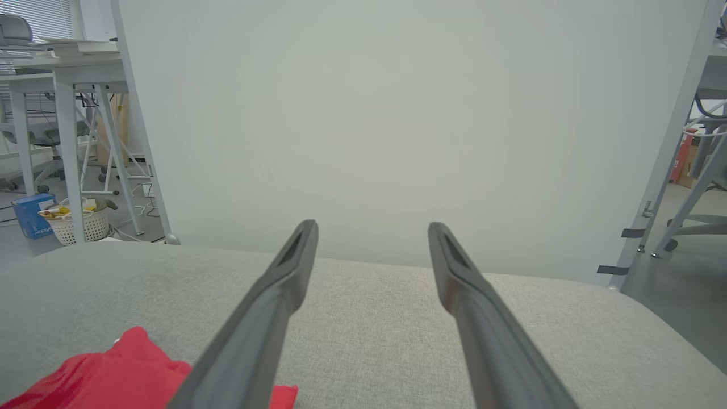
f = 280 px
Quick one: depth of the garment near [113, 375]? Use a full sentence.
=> The image puts the garment near [113, 375] at a depth of 23.0 centimetres.
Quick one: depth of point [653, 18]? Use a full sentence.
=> The image puts point [653, 18] at a depth of 45.1 centimetres.
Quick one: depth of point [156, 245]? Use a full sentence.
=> The image puts point [156, 245] at a depth of 54.9 centimetres.
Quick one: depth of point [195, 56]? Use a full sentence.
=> The image puts point [195, 56] at a depth of 63.8 centimetres.
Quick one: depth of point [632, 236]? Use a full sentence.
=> The image puts point [632, 236] at a depth of 58.3 centimetres.
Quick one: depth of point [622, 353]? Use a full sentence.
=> The image puts point [622, 353] at a depth of 30.3 centimetres.
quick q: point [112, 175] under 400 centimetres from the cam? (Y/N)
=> Y
